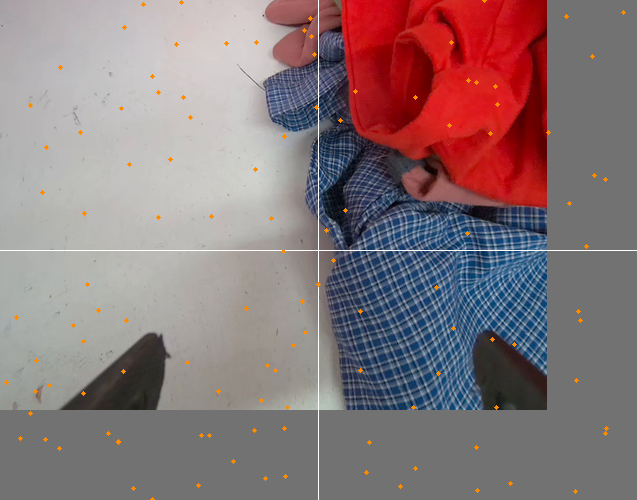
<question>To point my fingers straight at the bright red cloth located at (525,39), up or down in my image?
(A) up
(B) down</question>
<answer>A</answer>
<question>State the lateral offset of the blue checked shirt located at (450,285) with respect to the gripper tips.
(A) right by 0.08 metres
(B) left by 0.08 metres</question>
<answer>A</answer>
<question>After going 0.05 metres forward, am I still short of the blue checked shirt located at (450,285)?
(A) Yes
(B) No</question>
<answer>A</answer>
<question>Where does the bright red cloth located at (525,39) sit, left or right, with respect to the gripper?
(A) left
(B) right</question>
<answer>B</answer>
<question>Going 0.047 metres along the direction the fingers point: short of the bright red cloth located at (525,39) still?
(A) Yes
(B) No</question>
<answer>A</answer>
